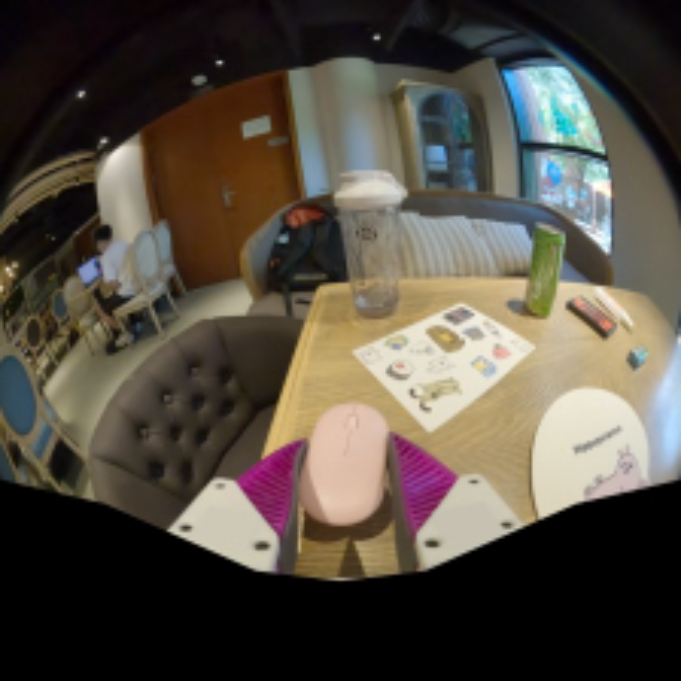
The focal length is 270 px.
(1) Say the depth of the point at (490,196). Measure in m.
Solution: 1.153 m
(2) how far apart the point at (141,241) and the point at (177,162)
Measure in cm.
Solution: 126.2 cm
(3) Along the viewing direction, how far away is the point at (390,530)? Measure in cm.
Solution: 16.2 cm
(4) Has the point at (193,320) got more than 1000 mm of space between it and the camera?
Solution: Yep
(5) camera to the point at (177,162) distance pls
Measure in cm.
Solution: 208.3 cm
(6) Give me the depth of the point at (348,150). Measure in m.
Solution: 2.143 m
